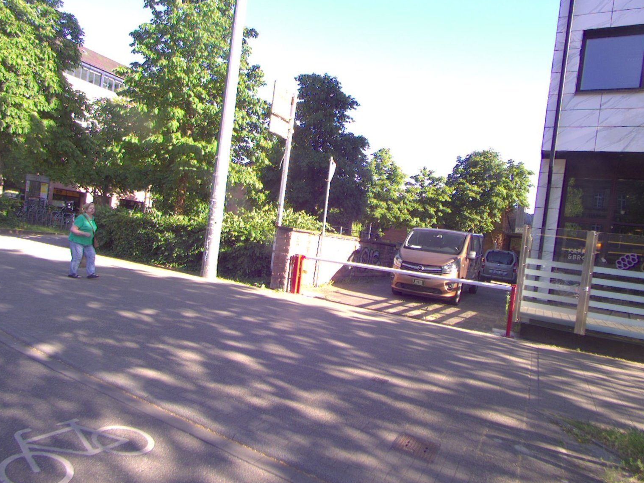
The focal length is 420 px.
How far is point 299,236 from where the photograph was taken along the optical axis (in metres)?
10.8

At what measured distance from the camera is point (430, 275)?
29.5 ft

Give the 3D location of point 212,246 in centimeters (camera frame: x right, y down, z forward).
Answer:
(-298, 14, 1136)

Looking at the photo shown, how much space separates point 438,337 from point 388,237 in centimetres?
3660

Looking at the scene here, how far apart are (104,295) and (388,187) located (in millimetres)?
27621

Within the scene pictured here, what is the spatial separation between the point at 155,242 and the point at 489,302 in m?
10.4

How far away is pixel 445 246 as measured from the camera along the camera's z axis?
45.0ft

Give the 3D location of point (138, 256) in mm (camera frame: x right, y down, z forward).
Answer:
(-5876, 482, 13418)

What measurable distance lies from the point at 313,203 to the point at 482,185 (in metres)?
18.3

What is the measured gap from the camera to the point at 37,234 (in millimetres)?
18234

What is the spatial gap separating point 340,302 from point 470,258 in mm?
3922

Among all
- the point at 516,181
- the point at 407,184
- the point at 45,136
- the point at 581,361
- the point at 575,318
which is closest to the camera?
the point at 581,361

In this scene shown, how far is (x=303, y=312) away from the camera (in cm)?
809

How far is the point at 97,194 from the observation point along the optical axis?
5223 cm

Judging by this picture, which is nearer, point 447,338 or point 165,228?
point 447,338

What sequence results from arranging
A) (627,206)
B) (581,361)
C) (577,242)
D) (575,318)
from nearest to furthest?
1. (581,361)
2. (575,318)
3. (627,206)
4. (577,242)

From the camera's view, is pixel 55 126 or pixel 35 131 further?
pixel 55 126

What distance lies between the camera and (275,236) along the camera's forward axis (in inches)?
466

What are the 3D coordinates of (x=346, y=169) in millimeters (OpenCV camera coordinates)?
(1373, -3863, 23325)

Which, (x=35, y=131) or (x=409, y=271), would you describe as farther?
(x=35, y=131)

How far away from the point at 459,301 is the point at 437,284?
1.07 metres

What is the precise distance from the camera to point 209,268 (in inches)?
448

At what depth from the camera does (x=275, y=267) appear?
10.7m
